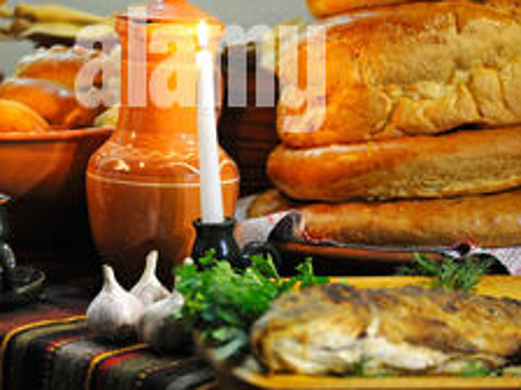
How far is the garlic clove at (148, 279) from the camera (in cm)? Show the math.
Opposite edges: (148, 252), (162, 299)
Actual size ~ 5.1 cm
Size in pixels = sqrt((162 - 148)**2 + (299 - 252)**2) = 49 px
Focal length ~ 850 px
Distance from the camera = focal length * actual size / size in pixels = 850 * 5.1 / 49 = 88.5 cm
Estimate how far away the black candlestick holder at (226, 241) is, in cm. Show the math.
Opposite edges: (191, 249), (276, 253)
Actual size ~ 8.7 cm
Size in pixels = sqrt((276 - 191)**2 + (253 - 249)**2) = 85 px
Distance from the camera = focal length * actual size / size in pixels = 850 * 8.7 / 85 = 87.0 cm
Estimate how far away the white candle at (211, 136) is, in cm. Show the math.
Opposite edges: (207, 24), (212, 224)
Actual size ~ 21.0 cm
Size in pixels = sqrt((212 - 207)**2 + (224 - 24)**2) = 200 px
Distance from the camera = focal length * actual size / size in pixels = 850 * 21.0 / 200 = 89.2 cm
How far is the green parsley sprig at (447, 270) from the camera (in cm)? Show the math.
Opposite edges: (401, 270), (491, 270)
Actual size ~ 9.1 cm
Size in pixels = 491 - 401 = 90 px
Distance from the camera = focal length * actual size / size in pixels = 850 * 9.1 / 90 = 85.9 cm
